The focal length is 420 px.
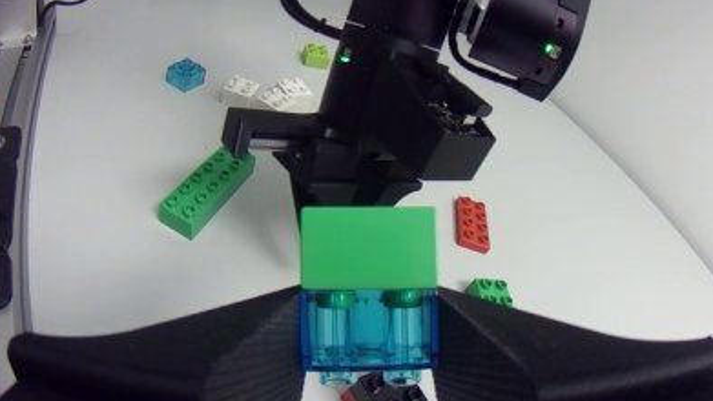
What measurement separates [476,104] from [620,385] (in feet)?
0.534

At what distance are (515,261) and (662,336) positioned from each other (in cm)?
23.0

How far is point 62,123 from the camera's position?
318 mm

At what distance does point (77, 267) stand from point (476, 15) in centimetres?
29.6

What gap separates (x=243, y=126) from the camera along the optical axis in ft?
0.621

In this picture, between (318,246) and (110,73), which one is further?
(110,73)

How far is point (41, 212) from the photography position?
251mm

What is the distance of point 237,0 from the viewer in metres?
0.636

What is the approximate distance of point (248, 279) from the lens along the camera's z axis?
284mm

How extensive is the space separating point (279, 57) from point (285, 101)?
0.470ft

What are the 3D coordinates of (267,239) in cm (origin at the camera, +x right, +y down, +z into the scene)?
(-6.9, 3.0, 31.4)

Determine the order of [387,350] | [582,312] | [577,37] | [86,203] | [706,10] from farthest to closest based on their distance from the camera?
[706,10] > [582,312] > [86,203] > [577,37] > [387,350]

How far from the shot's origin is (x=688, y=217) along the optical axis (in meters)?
0.587

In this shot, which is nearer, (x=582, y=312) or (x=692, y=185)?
(x=582, y=312)

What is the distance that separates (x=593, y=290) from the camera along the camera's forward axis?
1.299 feet

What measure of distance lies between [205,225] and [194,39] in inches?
12.73

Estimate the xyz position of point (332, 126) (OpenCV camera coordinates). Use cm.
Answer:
(-1.3, -4.0, 22.2)

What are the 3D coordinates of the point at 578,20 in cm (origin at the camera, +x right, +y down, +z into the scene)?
(11.2, -9.1, 17.4)

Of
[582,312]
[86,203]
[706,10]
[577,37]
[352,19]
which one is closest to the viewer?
[577,37]

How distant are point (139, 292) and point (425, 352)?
225mm

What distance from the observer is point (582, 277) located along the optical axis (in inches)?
15.96

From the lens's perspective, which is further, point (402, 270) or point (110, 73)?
point (110, 73)

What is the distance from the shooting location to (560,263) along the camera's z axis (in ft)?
1.344
